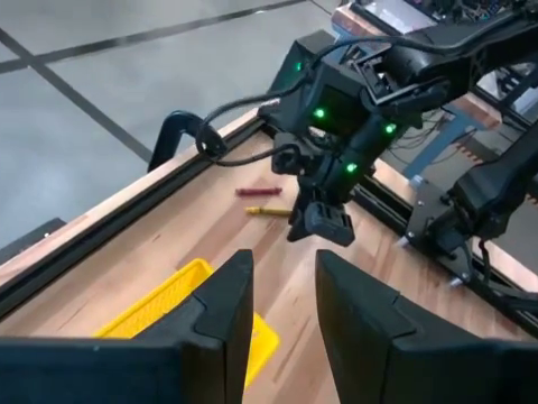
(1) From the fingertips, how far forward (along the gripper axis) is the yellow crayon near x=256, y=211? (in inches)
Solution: 15.1 inches
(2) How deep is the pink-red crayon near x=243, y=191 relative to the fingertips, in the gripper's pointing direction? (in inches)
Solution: 16.1 inches
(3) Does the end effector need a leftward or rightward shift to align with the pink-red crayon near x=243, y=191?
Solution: Left
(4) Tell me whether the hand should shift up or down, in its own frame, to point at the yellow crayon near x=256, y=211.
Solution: Down
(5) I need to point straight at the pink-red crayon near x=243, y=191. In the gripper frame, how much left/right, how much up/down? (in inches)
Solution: 1.1 inches left; 4.2 inches down
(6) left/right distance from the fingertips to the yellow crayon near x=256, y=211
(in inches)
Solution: 0.4 inches left
